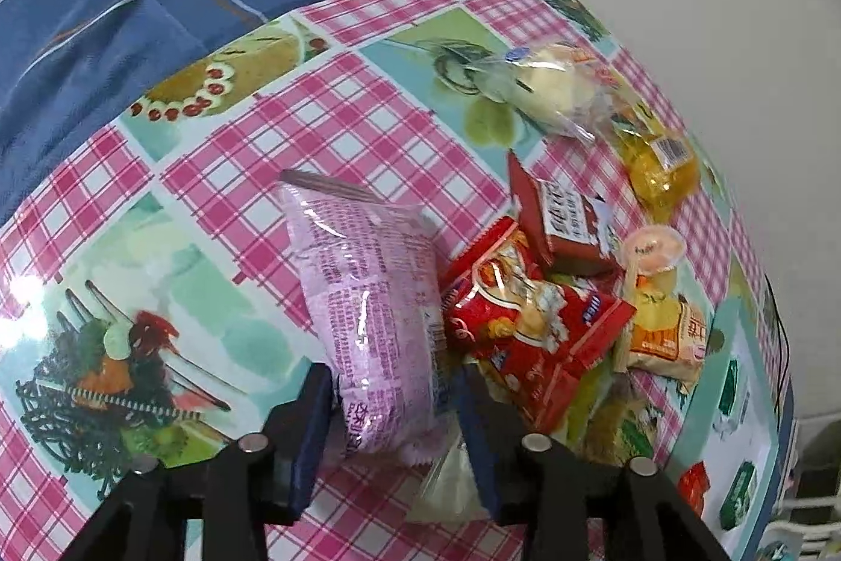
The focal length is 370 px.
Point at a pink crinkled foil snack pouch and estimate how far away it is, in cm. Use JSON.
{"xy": [364, 258], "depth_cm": 10.3}
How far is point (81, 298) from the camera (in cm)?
10.9
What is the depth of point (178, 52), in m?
0.15
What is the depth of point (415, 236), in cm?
11.8
